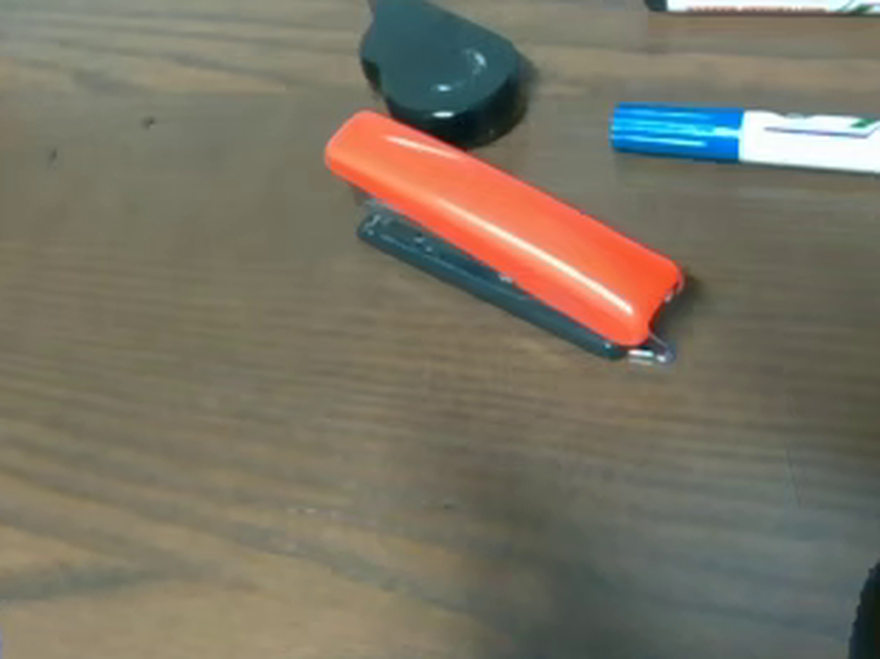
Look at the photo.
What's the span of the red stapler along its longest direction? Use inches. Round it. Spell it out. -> Four inches
